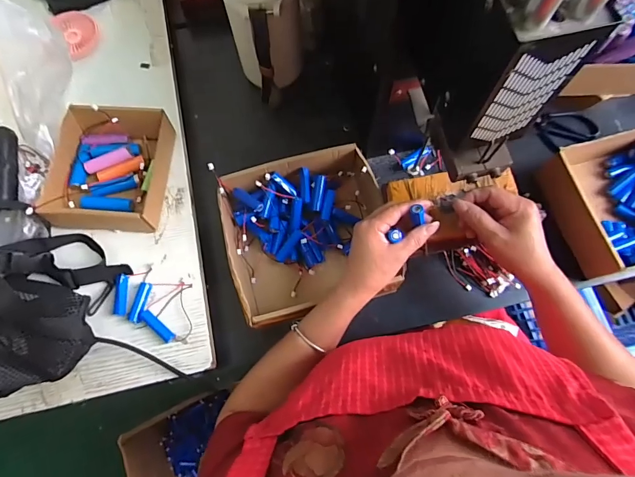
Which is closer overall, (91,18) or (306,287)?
(306,287)

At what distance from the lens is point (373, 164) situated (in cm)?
59.1

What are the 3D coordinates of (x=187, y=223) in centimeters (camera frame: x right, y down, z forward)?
(-17.9, -2.0, 52.8)

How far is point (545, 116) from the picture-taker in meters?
0.598

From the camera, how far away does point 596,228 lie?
47.5 centimetres

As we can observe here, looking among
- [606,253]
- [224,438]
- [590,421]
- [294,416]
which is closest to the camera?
[590,421]

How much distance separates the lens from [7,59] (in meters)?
0.449

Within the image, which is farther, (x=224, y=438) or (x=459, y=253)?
(x=459, y=253)

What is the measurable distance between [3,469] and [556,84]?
159.4 centimetres

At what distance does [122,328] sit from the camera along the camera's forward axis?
0.474m

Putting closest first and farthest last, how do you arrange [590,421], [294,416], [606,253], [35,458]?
1. [590,421]
2. [294,416]
3. [606,253]
4. [35,458]

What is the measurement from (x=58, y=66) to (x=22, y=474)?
1.249 metres

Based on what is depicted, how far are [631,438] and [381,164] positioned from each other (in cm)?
43.8

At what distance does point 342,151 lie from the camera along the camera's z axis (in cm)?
52.7

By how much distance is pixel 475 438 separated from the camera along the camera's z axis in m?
0.228

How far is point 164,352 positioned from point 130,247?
14.8cm

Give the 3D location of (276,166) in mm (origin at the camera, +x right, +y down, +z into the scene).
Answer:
(-56, -99, 528)

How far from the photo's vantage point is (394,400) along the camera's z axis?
29.1cm

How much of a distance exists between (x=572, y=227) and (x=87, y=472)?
55.89 inches

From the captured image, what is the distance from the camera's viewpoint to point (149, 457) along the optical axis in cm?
99.9

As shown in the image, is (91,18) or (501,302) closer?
(501,302)

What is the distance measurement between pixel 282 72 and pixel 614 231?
0.512 meters

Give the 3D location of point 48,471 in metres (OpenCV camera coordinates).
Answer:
(-0.807, 0.698, 1.154)
